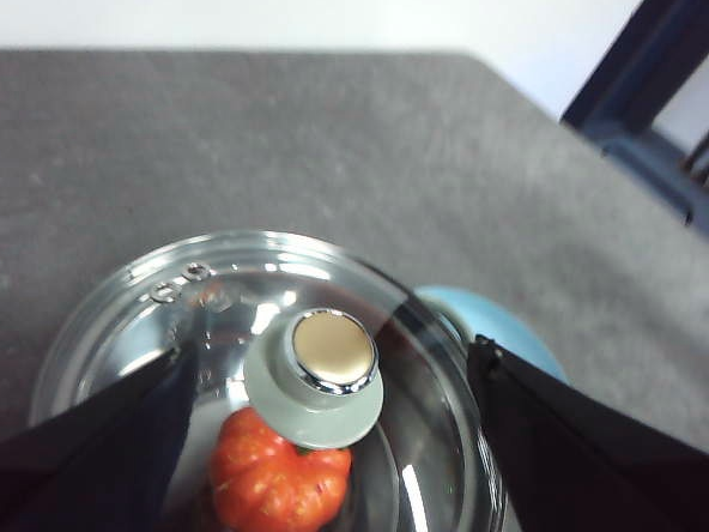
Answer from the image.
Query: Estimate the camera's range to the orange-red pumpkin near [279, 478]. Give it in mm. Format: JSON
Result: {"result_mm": 296}
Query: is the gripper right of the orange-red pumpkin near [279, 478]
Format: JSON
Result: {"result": true}
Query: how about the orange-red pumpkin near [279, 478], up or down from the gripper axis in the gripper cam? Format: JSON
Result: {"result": "down"}
